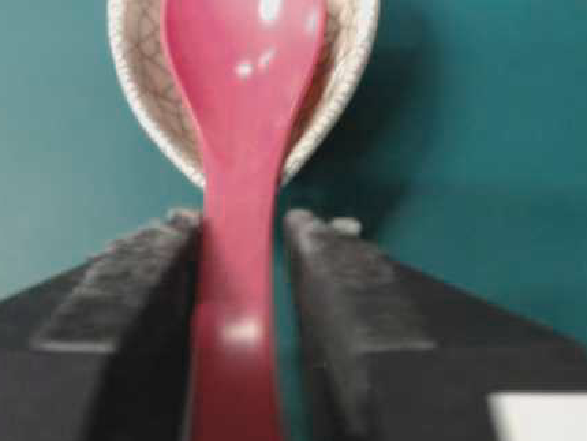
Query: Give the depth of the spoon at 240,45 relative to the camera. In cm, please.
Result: 20 centimeters
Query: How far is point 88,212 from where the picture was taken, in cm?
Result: 21 centimeters
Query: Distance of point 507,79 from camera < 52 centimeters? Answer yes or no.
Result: yes
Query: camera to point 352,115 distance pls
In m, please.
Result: 0.22 meters
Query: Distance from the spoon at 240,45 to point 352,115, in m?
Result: 0.03 meters
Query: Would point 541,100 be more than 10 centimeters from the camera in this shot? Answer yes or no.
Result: yes
